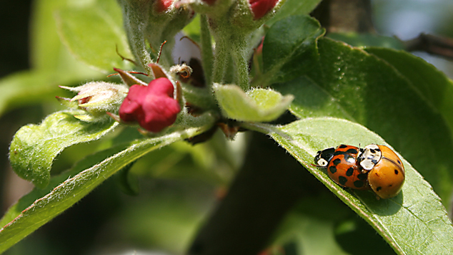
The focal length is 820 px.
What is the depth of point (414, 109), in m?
0.108
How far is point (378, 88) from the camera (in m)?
0.107
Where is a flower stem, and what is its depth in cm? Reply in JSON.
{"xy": [206, 50], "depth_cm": 10.5}
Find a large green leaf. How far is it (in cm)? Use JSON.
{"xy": [70, 193], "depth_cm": 9.7}
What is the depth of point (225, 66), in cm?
10.2
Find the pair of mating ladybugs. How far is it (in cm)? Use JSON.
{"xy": [364, 168], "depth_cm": 9.3}
